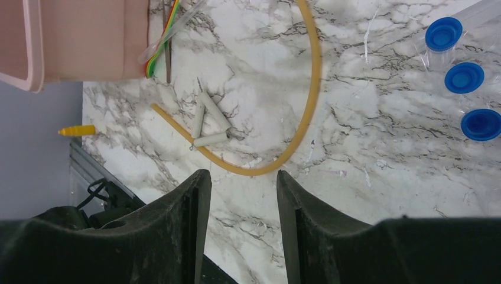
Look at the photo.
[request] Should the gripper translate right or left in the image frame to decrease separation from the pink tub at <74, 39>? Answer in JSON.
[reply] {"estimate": "left"}
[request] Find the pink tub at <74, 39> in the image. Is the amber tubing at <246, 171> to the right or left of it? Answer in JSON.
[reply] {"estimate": "right"}
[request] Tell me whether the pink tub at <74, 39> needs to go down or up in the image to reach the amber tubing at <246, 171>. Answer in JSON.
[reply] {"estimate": "down"}
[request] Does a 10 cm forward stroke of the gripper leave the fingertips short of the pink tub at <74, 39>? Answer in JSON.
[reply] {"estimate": true}
